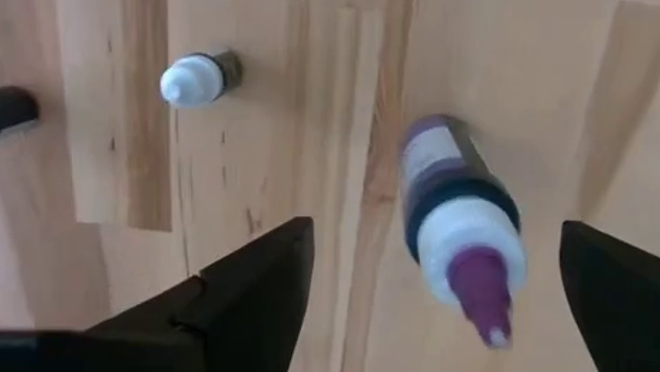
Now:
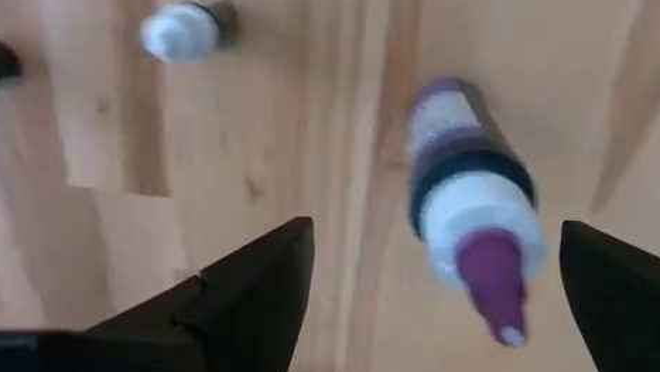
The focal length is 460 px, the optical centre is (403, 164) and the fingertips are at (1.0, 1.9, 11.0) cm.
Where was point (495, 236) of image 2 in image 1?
[483, 253]
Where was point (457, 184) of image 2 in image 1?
[448, 207]
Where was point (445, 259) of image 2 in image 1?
[438, 273]
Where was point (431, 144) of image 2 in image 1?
[423, 174]
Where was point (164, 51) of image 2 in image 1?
[177, 97]
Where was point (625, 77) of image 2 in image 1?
[596, 109]
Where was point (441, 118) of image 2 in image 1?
[430, 150]
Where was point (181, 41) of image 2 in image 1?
[192, 88]
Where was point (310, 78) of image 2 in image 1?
[306, 120]
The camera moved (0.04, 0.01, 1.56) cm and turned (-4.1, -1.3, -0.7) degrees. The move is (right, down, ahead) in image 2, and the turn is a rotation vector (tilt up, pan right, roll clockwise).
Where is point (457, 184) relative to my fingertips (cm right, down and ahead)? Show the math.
In image 1: (448, 207)
Lens distortion: small
With the camera's turn undone = (448, 207) rotated by (4.1, 1.3, 0.7) degrees = (458, 175)
Parallax in y = 175 - 184 = -9 px, too small to triangulate
Depth: about 11.1 cm
Right of the camera = (x - centre x) * depth / focal length = (457 - 403) * 11.1 / 460 = 1.3 cm
Down from the camera = (y - centre y) * depth / focal length = (184 - 164) * 11.1 / 460 = 0.5 cm
Offset = (right, down, depth) - fingertips = (1.3, 0.5, 11.1) - (1.0, 1.9, 11.0) = (0.3, -1.4, 0.1) cm
Would closing now pinch that exact spot? maybe
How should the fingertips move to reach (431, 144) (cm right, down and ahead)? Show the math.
In image 1: (423, 174)
Lens distortion: small
With the camera's turn undone = (423, 174) rotated by (4.1, 1.3, 0.7) degrees = (434, 141)
Parallax in x = 434 - 431 = 3 px, too small to triangulate
Depth: about 12.9 cm
Right of the camera = (x - centre x) * depth / focal length = (431 - 403) * 12.9 / 460 = 0.8 cm
Down from the camera = (y - centre y) * depth / focal length = (144 - 164) * 12.9 / 460 = -0.6 cm
Offset = (right, down, depth) - fingertips = (0.8, -0.6, 12.9) - (1.0, 1.9, 11.0) = (-0.2, -2.5, 1.9) cm
Would closing now pinch that exact spot? no
